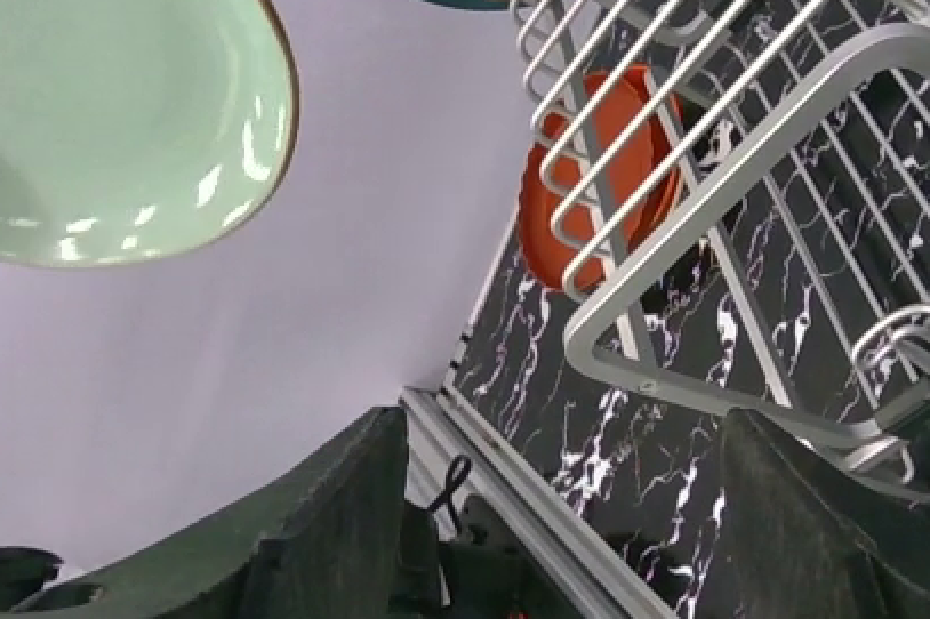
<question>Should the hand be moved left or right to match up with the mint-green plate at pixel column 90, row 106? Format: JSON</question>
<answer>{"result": "left"}</answer>
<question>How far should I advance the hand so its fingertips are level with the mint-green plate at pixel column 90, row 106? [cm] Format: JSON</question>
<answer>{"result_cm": 17.5}</answer>
